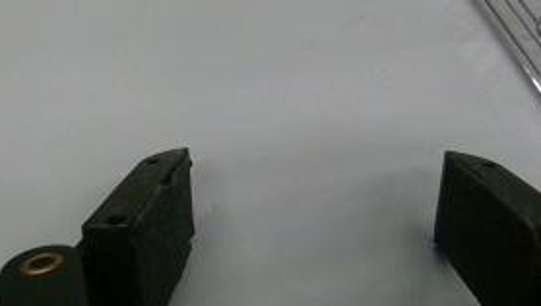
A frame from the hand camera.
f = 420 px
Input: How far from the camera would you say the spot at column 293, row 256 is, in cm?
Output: approximately 11.5 centimeters
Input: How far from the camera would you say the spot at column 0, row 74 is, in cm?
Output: approximately 14.5 centimeters
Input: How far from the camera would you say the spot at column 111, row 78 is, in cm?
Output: approximately 14.5 centimeters
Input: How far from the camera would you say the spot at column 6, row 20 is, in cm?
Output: approximately 15.8 centimeters
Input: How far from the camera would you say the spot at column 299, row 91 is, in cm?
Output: approximately 14.3 centimeters
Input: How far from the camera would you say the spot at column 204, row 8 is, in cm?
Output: approximately 16.2 centimeters
